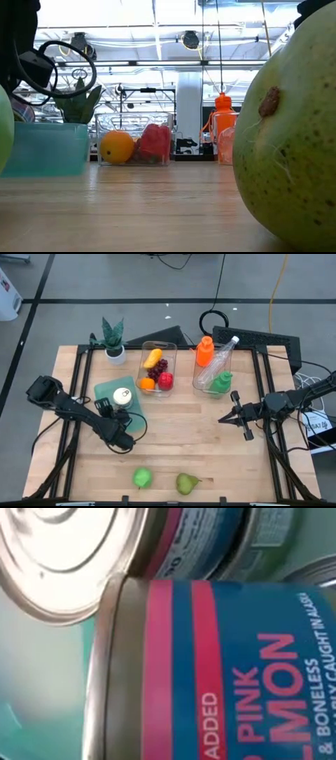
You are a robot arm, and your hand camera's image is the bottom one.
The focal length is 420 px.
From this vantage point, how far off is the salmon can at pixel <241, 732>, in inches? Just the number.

2.3

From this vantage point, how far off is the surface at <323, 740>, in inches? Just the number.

2.3

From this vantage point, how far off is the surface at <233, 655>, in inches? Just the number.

2.6

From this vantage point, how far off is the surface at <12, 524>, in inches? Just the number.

5.8

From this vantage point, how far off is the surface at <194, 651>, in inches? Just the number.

2.6

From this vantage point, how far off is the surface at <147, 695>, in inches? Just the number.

2.4

